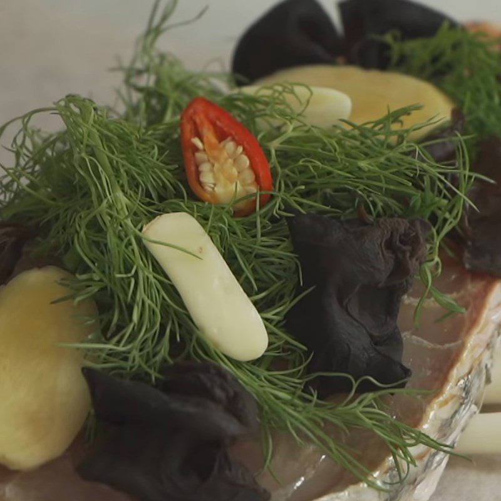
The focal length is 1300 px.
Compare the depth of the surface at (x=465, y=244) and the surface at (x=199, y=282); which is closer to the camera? The surface at (x=199, y=282).
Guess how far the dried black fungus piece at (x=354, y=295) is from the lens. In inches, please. Approximately 11 inches.
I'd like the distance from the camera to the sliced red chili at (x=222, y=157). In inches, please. Approximately 11 inches.
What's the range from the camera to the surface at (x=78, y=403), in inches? Approximately 10 inches.
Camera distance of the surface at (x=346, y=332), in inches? Approximately 11 inches.
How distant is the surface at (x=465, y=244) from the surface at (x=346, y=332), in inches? Approximately 2 inches.
